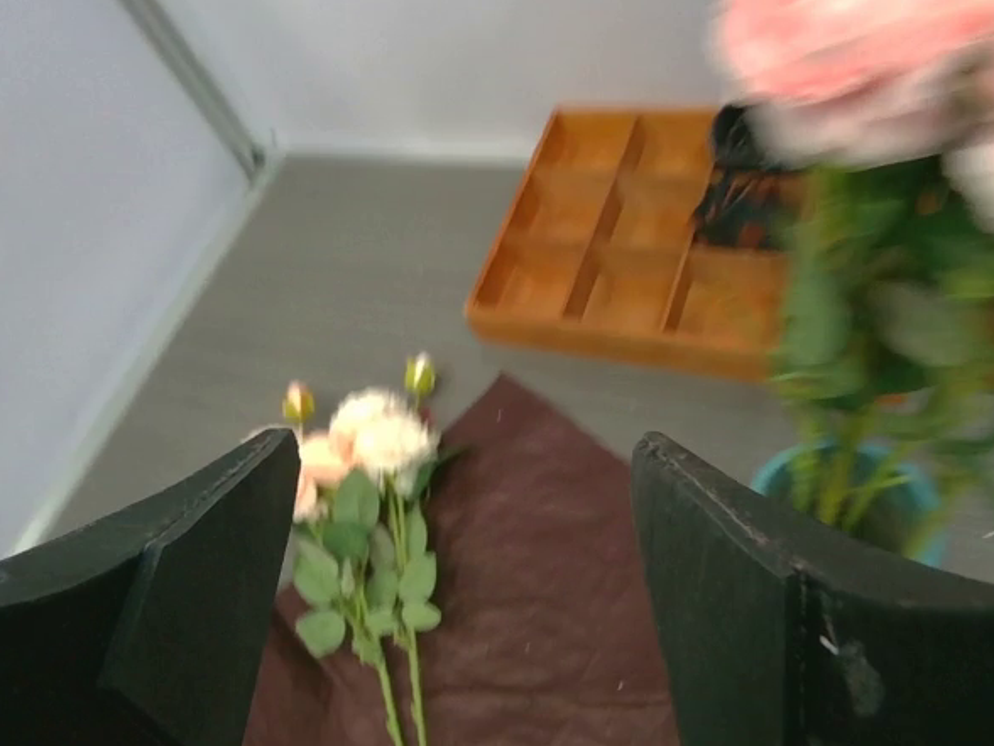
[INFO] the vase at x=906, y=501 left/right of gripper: Right.
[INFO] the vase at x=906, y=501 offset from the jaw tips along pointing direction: 60 mm.
